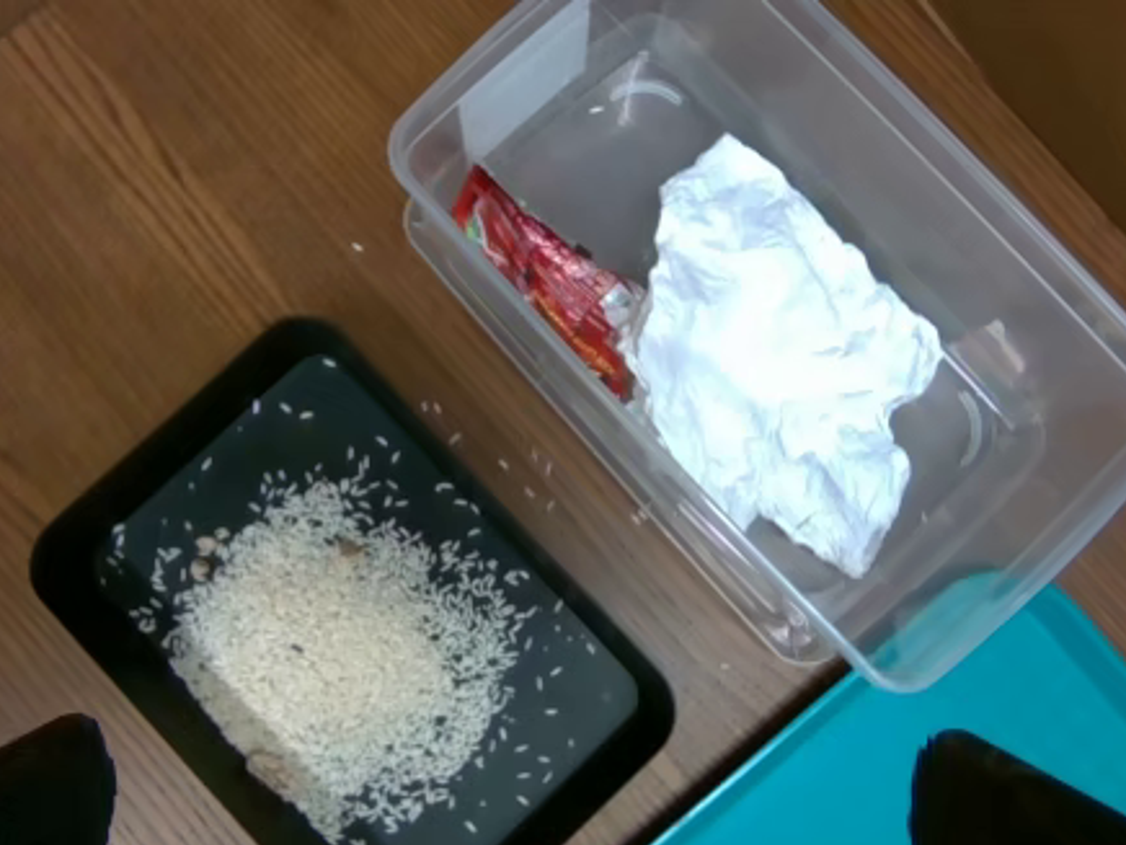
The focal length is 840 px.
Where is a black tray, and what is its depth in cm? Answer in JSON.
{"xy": [592, 724], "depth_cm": 42.4}
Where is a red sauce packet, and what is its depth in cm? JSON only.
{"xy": [561, 282], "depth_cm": 42.9}
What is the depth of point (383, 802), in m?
0.417
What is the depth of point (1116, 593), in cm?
44.2
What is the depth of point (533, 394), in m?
0.442
